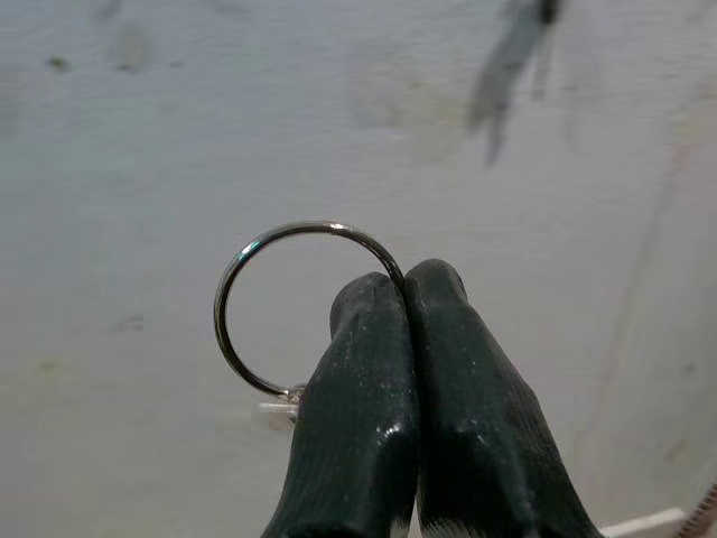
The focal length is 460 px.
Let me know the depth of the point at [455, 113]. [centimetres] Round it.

The depth is 33 centimetres.

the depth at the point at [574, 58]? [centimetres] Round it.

Maybe 33 centimetres.

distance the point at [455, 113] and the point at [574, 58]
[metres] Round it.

Looks like 0.10 metres.

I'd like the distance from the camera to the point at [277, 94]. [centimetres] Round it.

Depth: 30 centimetres.

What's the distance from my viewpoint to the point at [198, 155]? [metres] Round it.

I'd estimate 0.31 metres.

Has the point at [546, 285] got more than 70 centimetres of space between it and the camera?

no

